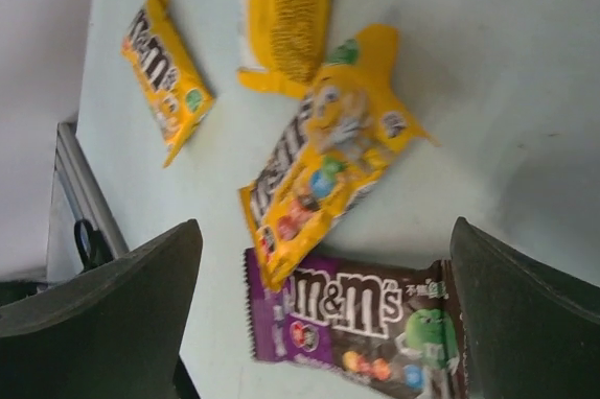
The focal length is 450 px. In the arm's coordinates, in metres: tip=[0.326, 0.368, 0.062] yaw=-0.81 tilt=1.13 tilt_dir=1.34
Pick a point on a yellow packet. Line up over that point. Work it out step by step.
Yellow packet: pixel (179, 97)
Spot straight below the gripper: (416, 220)
Error right in the image ≈ -0.186 m
Error up in the image ≈ 0.068 m
Image right, in the arm's axes = (cos(yaw), sin(yaw)) = (cos(-0.81), sin(-0.81)) = (0.689, -0.724)
Image up, in the arm's axes = (-sin(yaw), cos(yaw)) = (0.724, 0.689)
Move = error right · image right + error up · image up = -0.186 · (0.689, -0.724) + 0.068 · (0.724, 0.689) = (-0.079, 0.182) m
Goal = tip + move = (0.326, 0.368) + (-0.079, 0.182) = (0.247, 0.550) m
Distance to move = √((-0.079)² + 0.182²) = 0.198 m
Lined up before the move (within 0.02 m)? 0.198 ≥ 0.02, so no
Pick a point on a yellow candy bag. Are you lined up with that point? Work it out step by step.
Yellow candy bag: pixel (353, 127)
Spot straight below the gripper: (416, 220)
Error right in the image ≈ -0.004 m
Error up in the image ≈ 0.036 m
Image right, in the arm's axes = (cos(yaw), sin(yaw)) = (cos(-0.81), sin(-0.81)) = (0.689, -0.724)
Image up, in the arm's axes = (-sin(yaw), cos(yaw)) = (0.724, 0.689)
Move = error right · image right + error up · image up = -0.004 · (0.689, -0.724) + 0.036 · (0.724, 0.689) = (0.023, 0.028) m
Goal = tip + move = (0.326, 0.368) + (0.023, 0.028) = (0.349, 0.396) m
Distance to move = √(0.023² + 0.028²) = 0.036 m
Lined up (within 0.02 m)? 0.036 ≥ 0.02, so no
